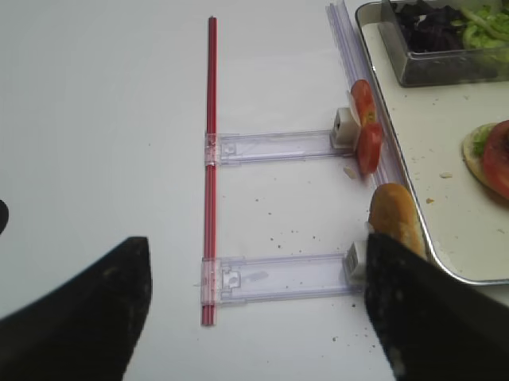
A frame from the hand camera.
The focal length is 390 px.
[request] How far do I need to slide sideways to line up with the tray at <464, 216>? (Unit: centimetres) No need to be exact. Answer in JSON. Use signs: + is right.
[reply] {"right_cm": 19}
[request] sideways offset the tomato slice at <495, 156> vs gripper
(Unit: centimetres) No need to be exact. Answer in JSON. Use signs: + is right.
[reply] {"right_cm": 22}
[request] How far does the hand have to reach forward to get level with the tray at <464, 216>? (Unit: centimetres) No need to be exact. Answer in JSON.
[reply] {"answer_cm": 21}
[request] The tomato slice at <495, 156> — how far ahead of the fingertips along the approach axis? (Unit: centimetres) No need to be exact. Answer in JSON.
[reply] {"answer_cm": 23}
